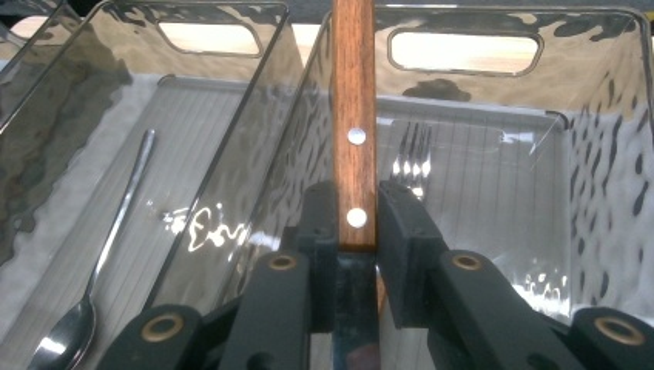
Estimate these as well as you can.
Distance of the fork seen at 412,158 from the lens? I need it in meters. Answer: 0.228 meters
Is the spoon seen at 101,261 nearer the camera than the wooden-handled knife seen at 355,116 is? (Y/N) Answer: N
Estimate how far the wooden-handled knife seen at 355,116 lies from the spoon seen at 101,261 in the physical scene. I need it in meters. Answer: 0.228 meters
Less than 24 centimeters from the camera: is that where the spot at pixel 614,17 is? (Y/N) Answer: Y
